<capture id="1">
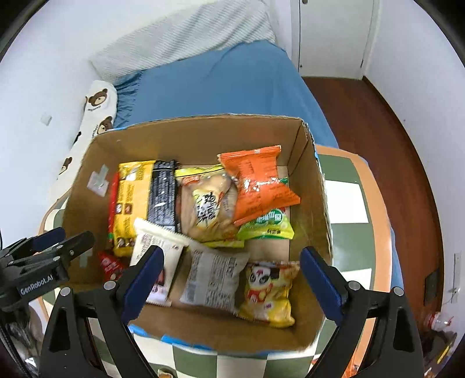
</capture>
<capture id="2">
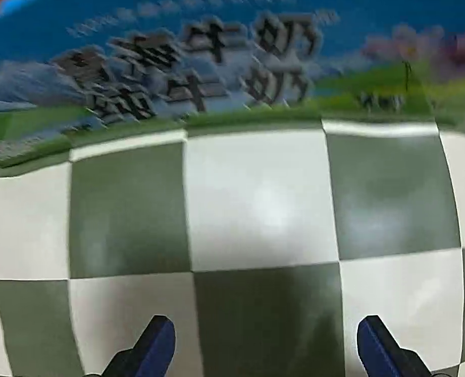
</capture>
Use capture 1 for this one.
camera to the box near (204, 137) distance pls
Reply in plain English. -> As far as I can tell, the box near (204, 137) is 23.5 centimeters from the camera.
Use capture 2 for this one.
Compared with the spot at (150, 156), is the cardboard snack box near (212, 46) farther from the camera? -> No
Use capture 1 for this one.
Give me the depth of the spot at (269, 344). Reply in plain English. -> The spot at (269, 344) lies at roughly 12.4 centimeters from the camera.
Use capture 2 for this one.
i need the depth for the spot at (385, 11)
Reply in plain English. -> The distance from the camera to the spot at (385, 11) is 8.7 centimeters.
